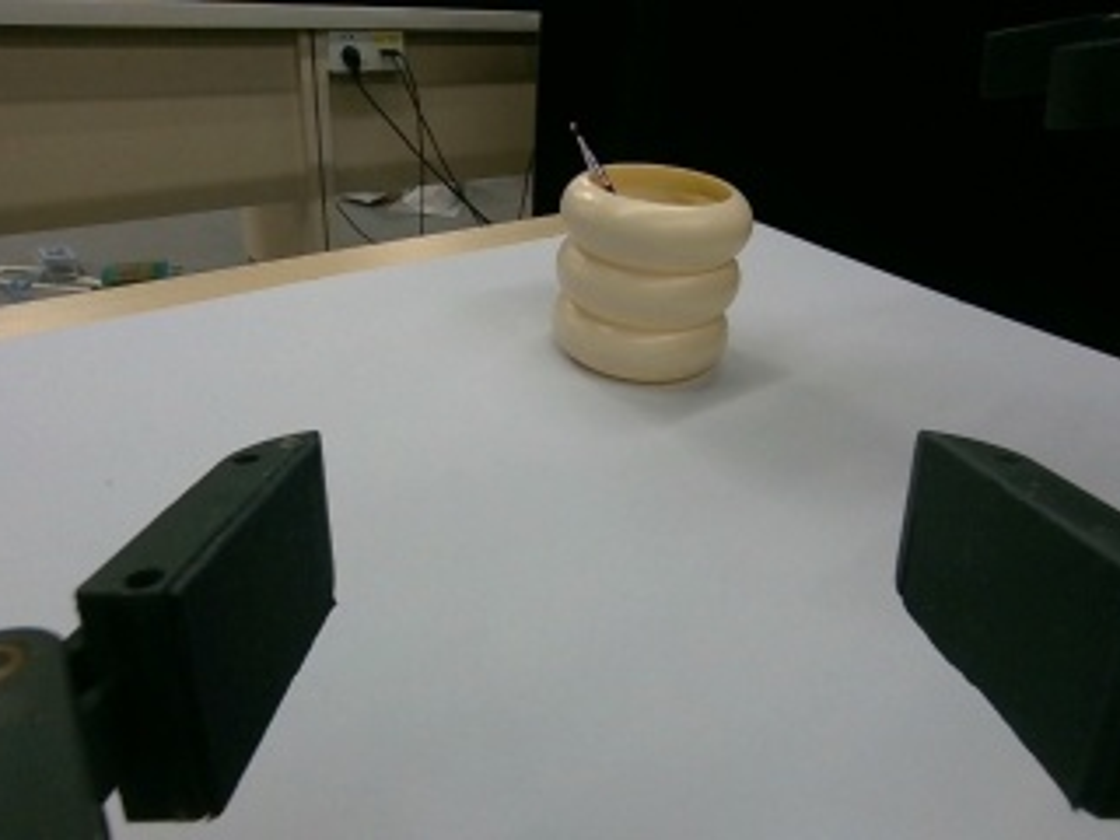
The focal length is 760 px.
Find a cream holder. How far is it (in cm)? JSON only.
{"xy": [663, 232], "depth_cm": 37.1}
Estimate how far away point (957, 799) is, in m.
0.227
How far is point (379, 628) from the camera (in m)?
0.264
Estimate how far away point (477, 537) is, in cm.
30.8
